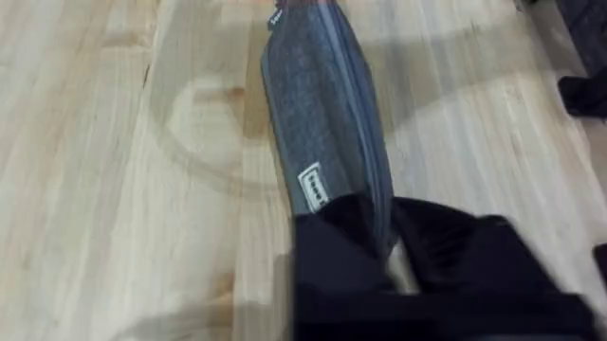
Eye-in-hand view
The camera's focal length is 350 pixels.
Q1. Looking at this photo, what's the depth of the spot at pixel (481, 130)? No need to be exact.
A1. 0.32 metres or so.

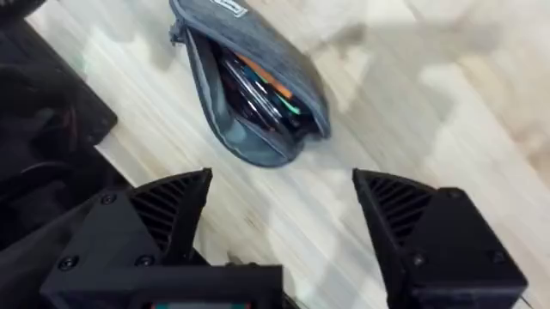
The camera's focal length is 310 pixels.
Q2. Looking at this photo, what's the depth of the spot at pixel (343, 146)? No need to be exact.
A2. 0.41 metres or so.

